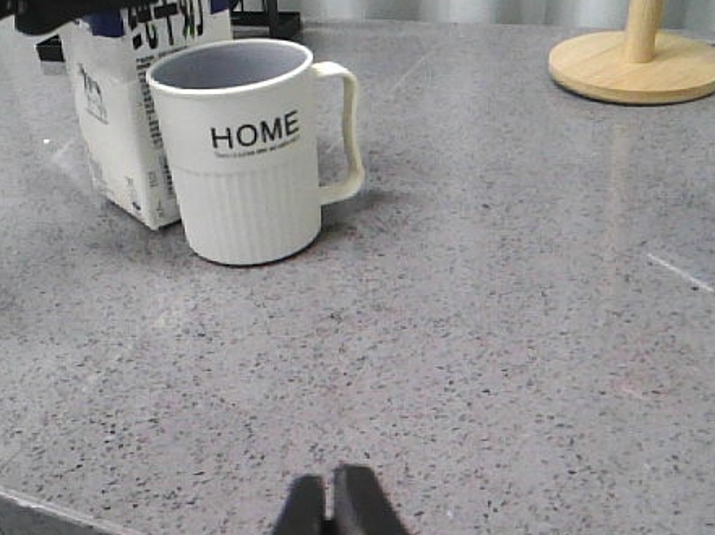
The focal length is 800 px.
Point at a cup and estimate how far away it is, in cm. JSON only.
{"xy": [235, 102], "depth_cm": 36.4}
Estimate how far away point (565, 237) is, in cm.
42.4
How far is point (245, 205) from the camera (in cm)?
39.8
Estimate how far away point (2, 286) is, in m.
0.428
